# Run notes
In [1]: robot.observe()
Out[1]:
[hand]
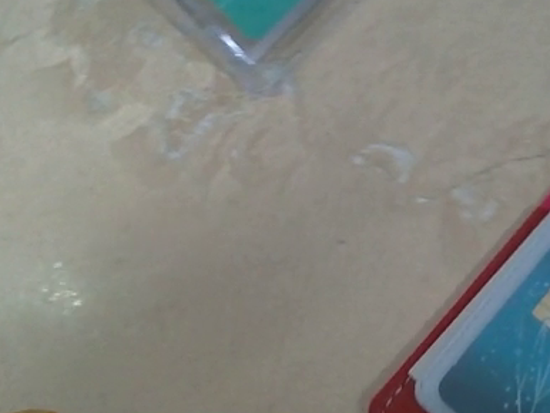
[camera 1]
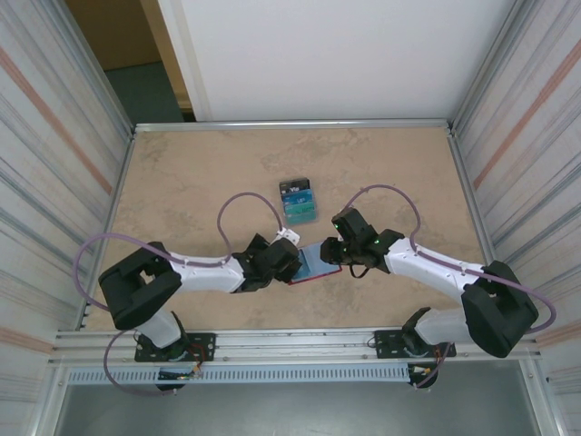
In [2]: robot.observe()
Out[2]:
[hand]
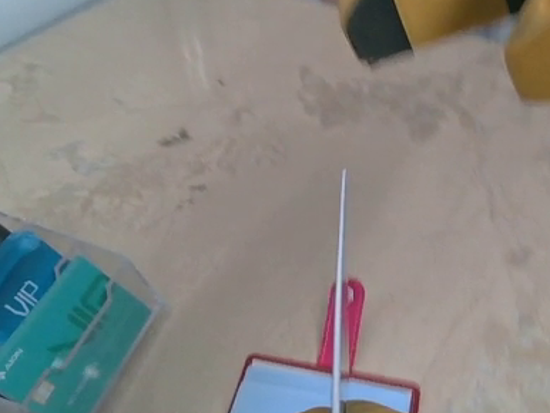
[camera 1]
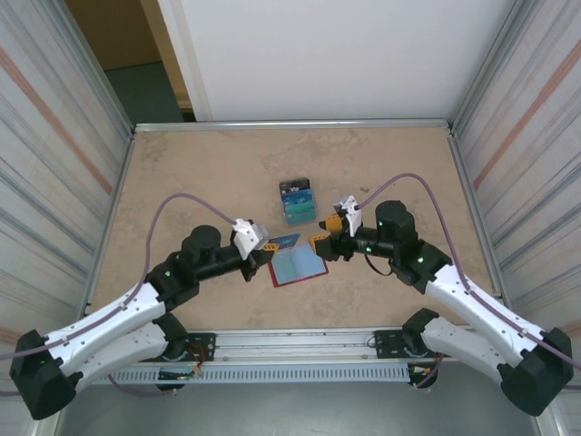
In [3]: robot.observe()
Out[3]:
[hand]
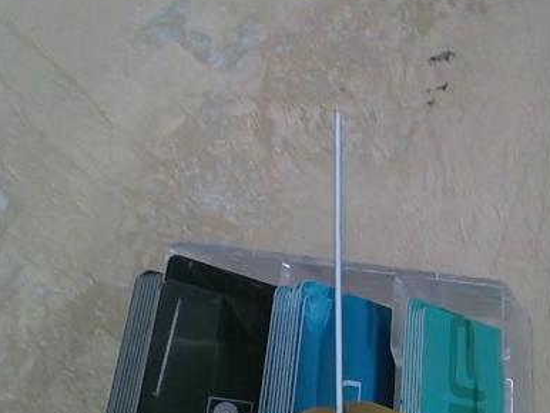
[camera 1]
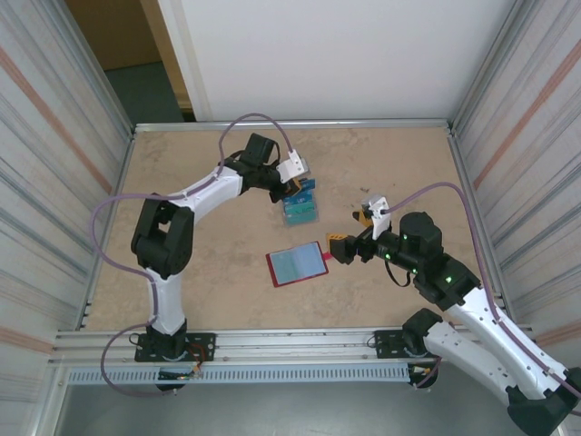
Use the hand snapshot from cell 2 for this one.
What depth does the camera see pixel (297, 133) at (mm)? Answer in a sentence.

The camera is separated from pixel (297, 133) by 510 mm.

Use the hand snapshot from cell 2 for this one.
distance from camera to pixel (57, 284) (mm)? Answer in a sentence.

Pixel (57, 284) has a depth from the camera of 330 mm.

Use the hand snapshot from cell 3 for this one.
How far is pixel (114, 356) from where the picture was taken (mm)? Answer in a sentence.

In camera coordinates, pixel (114, 356) has a depth of 220 mm.

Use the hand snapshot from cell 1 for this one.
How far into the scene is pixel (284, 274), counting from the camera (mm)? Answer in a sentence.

The distance from the camera to pixel (284, 274) is 132 mm.

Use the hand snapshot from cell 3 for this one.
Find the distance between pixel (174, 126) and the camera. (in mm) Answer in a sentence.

Measured from the camera, pixel (174, 126) is 257 mm away.

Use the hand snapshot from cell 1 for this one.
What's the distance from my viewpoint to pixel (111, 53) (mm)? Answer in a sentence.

The z-distance from the camera to pixel (111, 53) is 174 mm.

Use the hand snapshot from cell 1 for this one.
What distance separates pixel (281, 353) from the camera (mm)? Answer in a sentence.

Pixel (281, 353) lies at roughly 126 mm from the camera.

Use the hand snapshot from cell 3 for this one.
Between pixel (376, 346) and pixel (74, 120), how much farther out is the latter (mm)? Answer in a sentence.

The camera's distance to pixel (74, 120) is greater than its distance to pixel (376, 346) by 104 mm.

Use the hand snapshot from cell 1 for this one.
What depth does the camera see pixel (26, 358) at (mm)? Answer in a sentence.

The estimated depth of pixel (26, 358) from the camera is 152 mm.

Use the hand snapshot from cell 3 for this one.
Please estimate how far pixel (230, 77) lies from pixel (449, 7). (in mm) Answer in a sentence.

The Euclidean distance from pixel (230, 77) to pixel (449, 7) measures 109 mm.

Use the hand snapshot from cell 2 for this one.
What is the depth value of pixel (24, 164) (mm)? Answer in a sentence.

Pixel (24, 164) is at a depth of 499 mm.

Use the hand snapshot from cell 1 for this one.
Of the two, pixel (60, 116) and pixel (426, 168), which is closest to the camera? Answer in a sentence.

The nearer to the camera, of pixel (60, 116) and pixel (426, 168), is pixel (426, 168).

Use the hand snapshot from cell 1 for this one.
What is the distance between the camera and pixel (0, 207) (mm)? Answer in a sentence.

From where the picture was taken, pixel (0, 207) is about 172 mm away.

